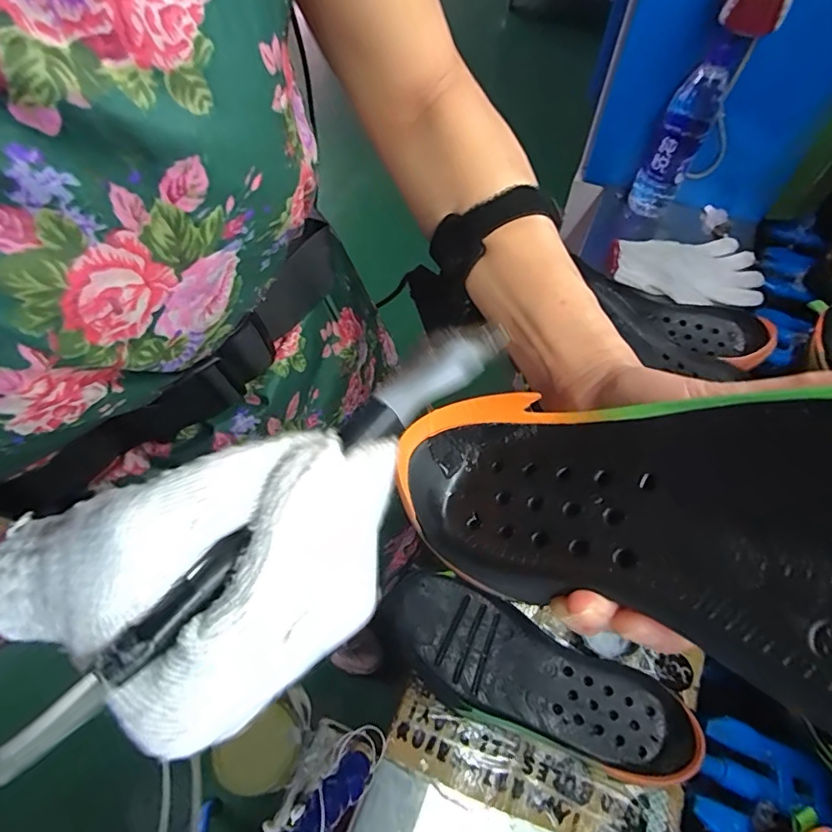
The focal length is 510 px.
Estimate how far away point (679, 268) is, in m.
0.720
